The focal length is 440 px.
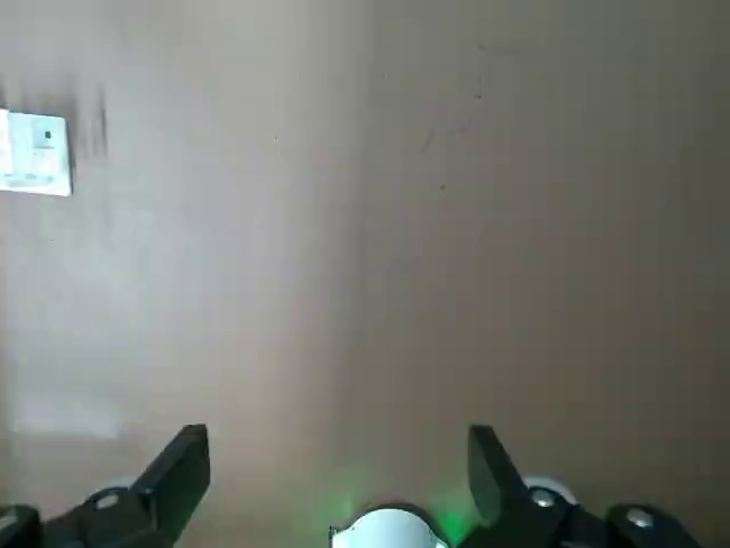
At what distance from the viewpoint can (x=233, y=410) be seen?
2.180ft

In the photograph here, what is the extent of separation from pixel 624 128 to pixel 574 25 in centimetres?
13.8

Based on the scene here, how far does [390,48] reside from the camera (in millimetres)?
533

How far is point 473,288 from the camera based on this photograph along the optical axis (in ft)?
1.98

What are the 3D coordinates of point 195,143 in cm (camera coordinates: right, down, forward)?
(-22.1, -17.1, 56.8)

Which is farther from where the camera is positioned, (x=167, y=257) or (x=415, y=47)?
(x=167, y=257)

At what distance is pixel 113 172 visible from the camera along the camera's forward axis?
58.1cm

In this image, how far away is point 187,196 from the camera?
0.58 metres

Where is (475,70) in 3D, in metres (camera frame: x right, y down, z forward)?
(0.132, -0.251, 0.535)

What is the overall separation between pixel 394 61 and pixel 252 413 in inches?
20.81

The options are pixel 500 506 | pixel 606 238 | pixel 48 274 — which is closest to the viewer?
pixel 500 506

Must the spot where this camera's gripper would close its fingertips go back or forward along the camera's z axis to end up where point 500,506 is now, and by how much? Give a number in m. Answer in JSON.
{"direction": "back", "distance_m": 0.050}

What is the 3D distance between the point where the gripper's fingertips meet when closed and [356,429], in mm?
540

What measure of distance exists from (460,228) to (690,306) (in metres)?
0.34

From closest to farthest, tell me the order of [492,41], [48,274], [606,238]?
[492,41] < [606,238] < [48,274]

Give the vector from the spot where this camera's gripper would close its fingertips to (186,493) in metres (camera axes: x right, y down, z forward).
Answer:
(-0.042, 0.006, -0.033)

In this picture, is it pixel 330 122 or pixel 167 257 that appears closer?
pixel 330 122

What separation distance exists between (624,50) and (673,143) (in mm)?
130

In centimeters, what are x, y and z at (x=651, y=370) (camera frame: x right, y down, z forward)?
(40.8, 13.5, 62.6)

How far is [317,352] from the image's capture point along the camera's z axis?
63.6cm

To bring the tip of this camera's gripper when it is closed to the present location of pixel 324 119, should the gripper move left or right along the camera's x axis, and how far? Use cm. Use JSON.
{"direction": "left", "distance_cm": 4.4}

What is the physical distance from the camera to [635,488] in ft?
2.22

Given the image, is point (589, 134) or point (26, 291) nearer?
point (589, 134)

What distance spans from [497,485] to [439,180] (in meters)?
0.50

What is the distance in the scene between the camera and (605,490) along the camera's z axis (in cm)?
67.9

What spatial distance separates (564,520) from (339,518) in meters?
0.71

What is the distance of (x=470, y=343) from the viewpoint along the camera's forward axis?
624mm
